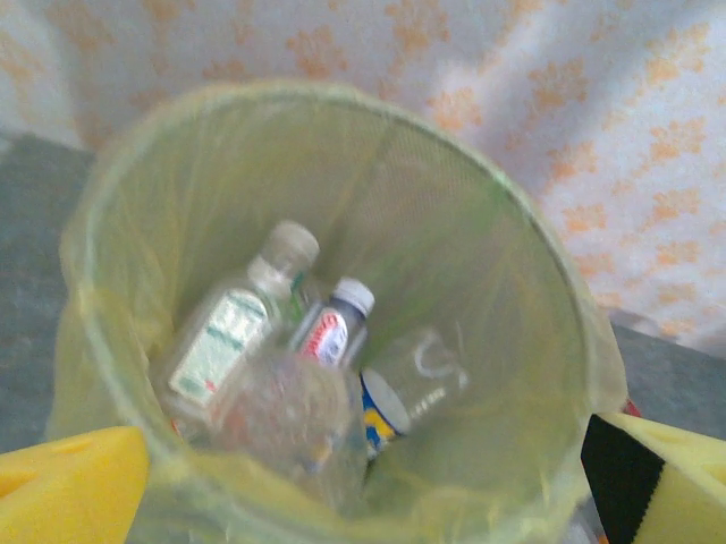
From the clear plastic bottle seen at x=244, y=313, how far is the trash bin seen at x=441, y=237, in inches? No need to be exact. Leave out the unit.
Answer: 6
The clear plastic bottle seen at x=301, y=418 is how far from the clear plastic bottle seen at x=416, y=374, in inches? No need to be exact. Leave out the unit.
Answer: 5
